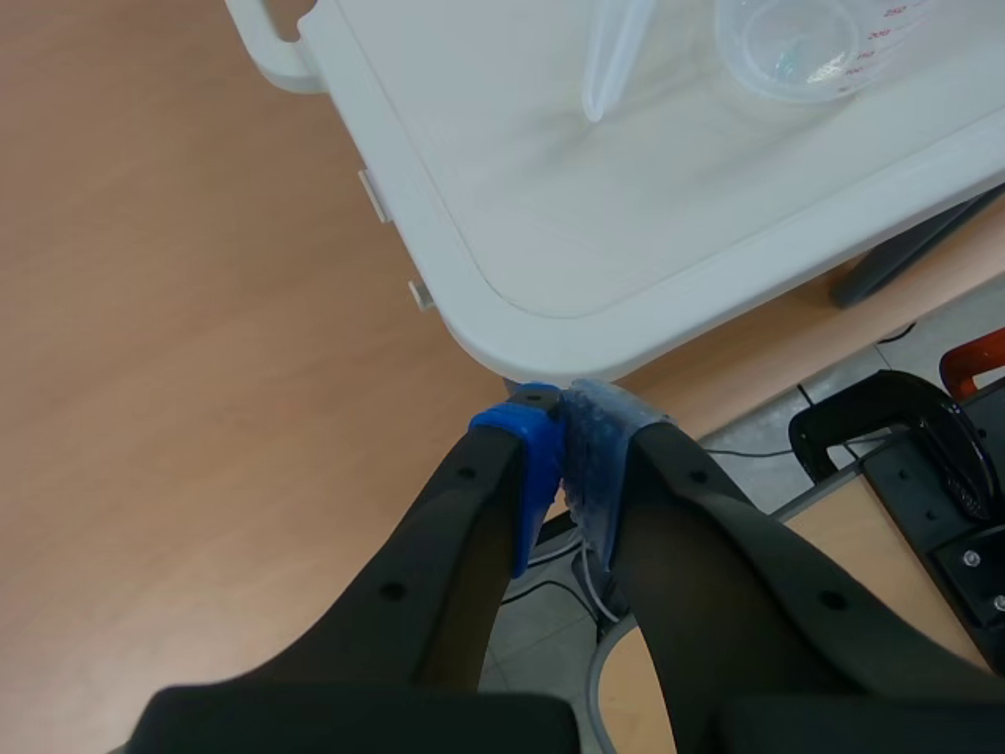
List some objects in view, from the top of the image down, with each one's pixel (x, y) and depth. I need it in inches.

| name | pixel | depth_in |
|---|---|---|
| clear plastic tube | [619, 27] | 8.6 |
| clear measuring cup | [807, 51] | 10.1 |
| white plastic tray | [551, 244] | 9.9 |

